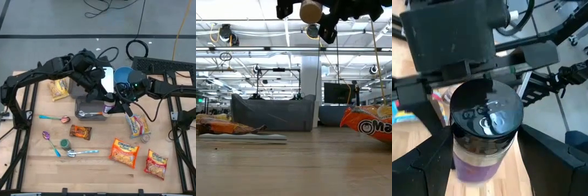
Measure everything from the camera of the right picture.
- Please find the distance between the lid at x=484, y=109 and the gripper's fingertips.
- Approximately 1.6 cm
